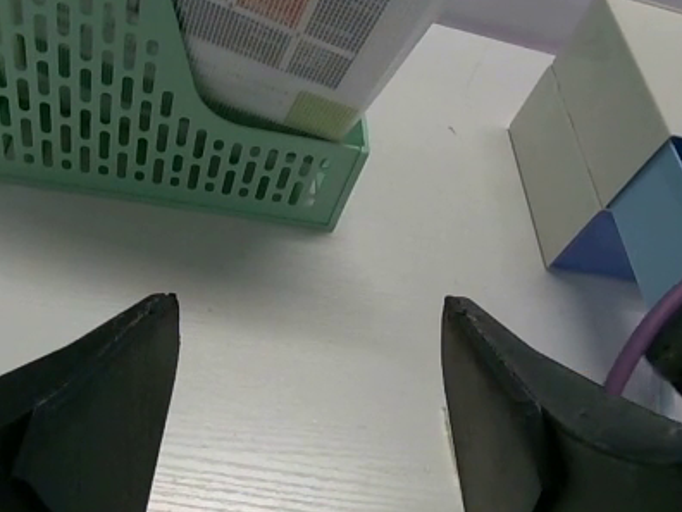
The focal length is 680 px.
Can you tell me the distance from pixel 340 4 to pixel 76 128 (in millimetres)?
193

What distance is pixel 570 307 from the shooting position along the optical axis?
0.546 m

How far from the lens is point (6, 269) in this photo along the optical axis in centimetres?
42.4

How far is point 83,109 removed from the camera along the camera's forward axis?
1.352 feet

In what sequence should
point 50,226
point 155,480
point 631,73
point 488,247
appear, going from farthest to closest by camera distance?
point 488,247 → point 631,73 → point 50,226 → point 155,480

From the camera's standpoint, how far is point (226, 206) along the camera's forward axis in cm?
49.3

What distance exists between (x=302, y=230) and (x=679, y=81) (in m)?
0.296

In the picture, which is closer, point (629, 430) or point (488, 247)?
point (629, 430)

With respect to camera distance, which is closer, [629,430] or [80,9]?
[629,430]

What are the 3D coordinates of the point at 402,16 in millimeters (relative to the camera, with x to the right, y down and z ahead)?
(31, -123, 343)

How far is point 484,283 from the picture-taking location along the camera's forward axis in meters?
0.535

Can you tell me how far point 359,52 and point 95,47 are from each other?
149 mm

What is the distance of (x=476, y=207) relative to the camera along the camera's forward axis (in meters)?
0.582

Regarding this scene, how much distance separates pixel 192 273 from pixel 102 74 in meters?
0.143

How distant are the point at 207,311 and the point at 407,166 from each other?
232 millimetres

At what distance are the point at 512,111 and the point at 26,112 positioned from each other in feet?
1.507

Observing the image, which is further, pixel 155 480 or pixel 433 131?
pixel 433 131

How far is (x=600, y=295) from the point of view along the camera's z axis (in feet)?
1.851

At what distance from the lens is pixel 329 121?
0.427 m

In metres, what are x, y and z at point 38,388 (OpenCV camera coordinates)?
(-0.041, 0.018, 0.091)

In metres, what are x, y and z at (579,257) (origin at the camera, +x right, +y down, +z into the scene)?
(0.194, 0.001, 0.552)

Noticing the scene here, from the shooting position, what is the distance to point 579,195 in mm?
530

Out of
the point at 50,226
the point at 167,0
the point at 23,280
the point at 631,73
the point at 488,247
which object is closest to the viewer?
the point at 167,0
